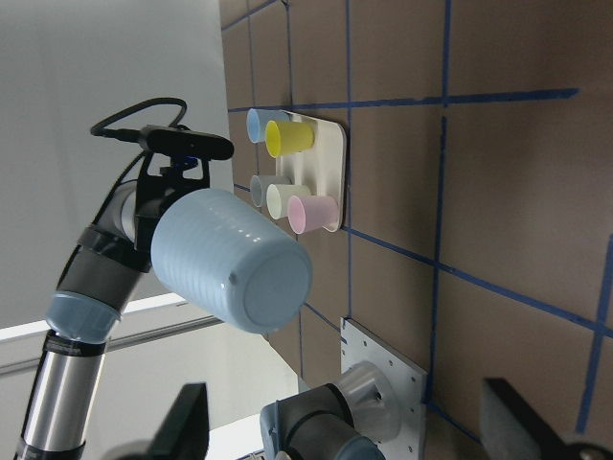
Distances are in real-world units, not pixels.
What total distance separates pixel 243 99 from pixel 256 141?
298 mm

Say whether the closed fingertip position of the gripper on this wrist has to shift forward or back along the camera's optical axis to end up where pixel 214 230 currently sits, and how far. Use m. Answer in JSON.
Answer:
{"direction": "forward", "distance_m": 0.181}

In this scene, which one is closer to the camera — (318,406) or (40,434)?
(40,434)

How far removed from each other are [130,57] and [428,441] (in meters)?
1.890

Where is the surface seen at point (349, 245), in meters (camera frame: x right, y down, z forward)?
(0.081, 0.032, 0.892)

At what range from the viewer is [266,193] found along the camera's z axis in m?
1.053

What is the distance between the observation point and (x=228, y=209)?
36.2 centimetres

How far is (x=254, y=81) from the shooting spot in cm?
118.8

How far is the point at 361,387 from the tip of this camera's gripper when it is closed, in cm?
69.1

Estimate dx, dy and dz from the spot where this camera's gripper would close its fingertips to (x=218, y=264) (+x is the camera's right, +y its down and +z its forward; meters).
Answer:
(-0.077, -0.033, 0.166)

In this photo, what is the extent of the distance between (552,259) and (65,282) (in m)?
0.534

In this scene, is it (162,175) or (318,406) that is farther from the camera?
(318,406)

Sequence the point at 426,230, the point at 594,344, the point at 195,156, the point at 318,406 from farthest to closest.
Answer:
1. the point at 318,406
2. the point at 426,230
3. the point at 594,344
4. the point at 195,156

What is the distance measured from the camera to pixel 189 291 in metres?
0.342

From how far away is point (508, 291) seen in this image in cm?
56.3

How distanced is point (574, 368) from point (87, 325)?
1.758ft

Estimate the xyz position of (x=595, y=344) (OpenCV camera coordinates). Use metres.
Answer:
(0.305, 0.122, 0.472)

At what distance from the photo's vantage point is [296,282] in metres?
0.364

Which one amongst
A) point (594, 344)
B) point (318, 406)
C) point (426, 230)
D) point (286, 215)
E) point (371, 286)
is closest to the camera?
point (594, 344)

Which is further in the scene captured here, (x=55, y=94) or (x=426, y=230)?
(x=55, y=94)

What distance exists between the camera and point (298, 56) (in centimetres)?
95.2

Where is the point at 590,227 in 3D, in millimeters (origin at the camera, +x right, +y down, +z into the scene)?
(290, -3, 456)

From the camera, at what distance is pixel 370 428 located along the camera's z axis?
788 mm

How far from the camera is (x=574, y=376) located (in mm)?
499

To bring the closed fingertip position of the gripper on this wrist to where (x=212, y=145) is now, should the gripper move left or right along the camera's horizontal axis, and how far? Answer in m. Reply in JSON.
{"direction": "left", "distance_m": 0.102}

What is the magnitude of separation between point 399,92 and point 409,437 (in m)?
0.591

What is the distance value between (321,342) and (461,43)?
74.6cm
